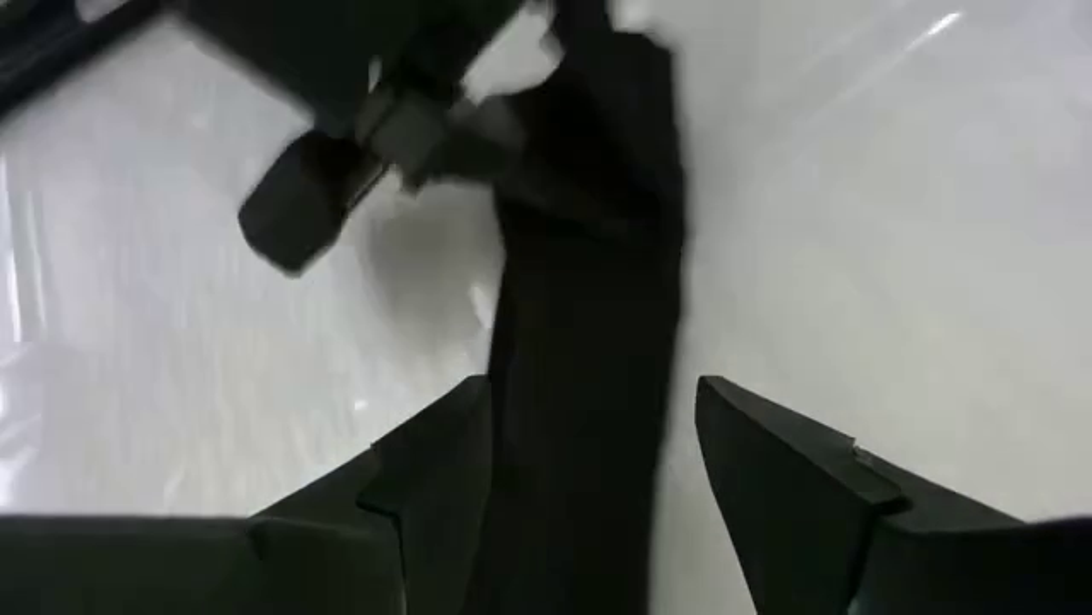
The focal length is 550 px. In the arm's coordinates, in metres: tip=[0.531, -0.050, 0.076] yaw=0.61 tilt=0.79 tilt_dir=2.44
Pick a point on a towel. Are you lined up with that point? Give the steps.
Towel: at (587, 342)
Where the gripper would land if it went straight down: (648, 471)
Offset right in the picture ≈ -0.019 m
Offset up in the picture ≈ 0.049 m
Picture right, in the arm's axes = (cos(yaw), sin(yaw)) = (cos(0.61), sin(0.61)) = (0.820, 0.573)
Picture up, in the arm's axes = (-sin(yaw), cos(yaw)) = (-0.573, 0.820)
Move = offset right × picture right + offset up × picture up = -0.019 × (0.820, 0.573) + 0.049 × (-0.573, 0.820) = (-0.044, 0.029) m
New position = tip + move = (0.531, -0.050) + (-0.044, 0.029) = (0.487, -0.021) m
Length of the move = √((-0.044)² + 0.029²) = 0.053 m
Lined up (within 0.02 m)? 0.053 ≥ 0.02, so no
